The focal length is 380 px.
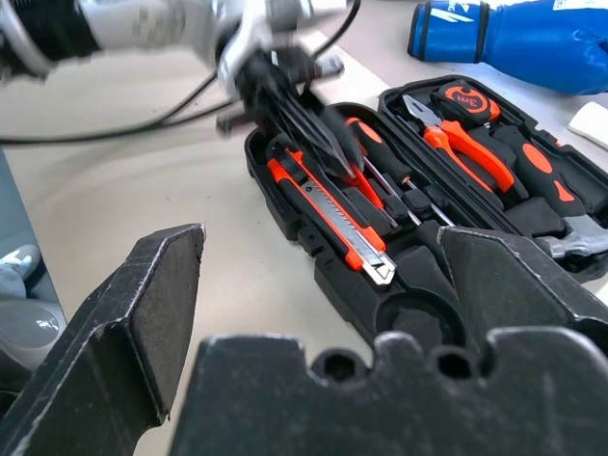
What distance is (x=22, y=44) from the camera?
0.791 ft

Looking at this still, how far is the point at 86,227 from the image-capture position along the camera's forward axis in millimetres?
265

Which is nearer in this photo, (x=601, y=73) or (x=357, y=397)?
(x=357, y=397)

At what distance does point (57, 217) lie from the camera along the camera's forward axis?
0.27 m

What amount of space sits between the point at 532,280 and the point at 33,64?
0.32 meters

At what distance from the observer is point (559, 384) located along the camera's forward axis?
0.156 ft

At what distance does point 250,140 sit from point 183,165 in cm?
6.0

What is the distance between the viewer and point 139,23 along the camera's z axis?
0.830 feet

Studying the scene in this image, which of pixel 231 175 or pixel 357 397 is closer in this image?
pixel 357 397

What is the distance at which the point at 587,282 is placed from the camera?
0.845 ft

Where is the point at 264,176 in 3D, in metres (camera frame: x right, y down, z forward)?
(-0.030, -0.039, 0.288)

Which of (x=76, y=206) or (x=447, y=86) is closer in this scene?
(x=76, y=206)

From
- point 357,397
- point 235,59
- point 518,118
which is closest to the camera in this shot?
point 357,397

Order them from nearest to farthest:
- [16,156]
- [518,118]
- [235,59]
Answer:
[235,59] < [16,156] < [518,118]

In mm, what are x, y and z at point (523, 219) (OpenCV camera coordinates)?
(171, -7, 295)

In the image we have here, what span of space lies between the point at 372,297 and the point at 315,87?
22.9 centimetres

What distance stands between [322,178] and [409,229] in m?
0.07

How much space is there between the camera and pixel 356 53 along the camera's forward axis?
42.4cm

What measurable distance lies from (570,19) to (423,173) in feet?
0.77

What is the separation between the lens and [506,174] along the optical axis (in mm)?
321

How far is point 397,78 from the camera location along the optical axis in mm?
402

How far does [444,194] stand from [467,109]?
0.12 metres

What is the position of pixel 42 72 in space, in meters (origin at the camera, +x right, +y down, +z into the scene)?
(-0.185, -0.110, 0.261)
